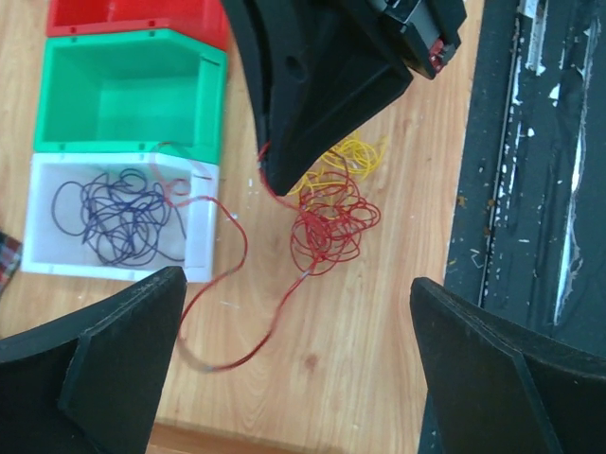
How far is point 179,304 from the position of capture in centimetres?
14.5

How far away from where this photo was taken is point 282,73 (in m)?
0.14

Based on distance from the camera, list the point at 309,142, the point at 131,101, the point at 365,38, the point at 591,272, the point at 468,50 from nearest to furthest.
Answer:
1. the point at 365,38
2. the point at 309,142
3. the point at 591,272
4. the point at 468,50
5. the point at 131,101

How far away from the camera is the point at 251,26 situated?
0.14 metres

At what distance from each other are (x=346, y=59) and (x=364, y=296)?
292mm

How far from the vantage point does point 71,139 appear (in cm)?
44.1

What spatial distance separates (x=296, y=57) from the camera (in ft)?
0.42

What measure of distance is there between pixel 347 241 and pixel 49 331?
346 millimetres

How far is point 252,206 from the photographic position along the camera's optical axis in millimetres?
440

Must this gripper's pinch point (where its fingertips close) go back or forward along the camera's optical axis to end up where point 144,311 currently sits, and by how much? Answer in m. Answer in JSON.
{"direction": "back", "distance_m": 0.037}

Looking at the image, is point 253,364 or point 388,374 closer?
point 388,374

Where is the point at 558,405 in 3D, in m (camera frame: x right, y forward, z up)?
(0.040, 0.064, -0.028)

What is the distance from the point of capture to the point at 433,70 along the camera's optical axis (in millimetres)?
158

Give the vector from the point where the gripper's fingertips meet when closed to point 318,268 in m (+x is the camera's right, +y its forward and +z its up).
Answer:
(0.018, 0.272, -0.022)

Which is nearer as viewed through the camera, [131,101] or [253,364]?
[253,364]

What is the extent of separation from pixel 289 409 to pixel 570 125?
0.39 meters

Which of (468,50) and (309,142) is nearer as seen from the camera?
(309,142)

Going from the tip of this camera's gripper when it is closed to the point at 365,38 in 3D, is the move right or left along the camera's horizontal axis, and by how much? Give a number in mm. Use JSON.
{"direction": "right", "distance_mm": 25}

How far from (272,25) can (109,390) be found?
0.11 meters

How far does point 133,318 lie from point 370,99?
12.8cm

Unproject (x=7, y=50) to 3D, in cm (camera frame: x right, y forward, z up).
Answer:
(-38.5, 52.2, 23.0)

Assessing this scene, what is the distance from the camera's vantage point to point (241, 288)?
43.4cm

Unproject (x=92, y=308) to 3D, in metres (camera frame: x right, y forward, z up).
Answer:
(-0.054, 0.103, -0.021)

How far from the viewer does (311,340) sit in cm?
41.6

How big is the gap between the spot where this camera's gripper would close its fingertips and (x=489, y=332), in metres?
0.07

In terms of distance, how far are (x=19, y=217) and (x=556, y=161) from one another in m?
0.60

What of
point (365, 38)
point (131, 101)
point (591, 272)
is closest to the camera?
point (365, 38)
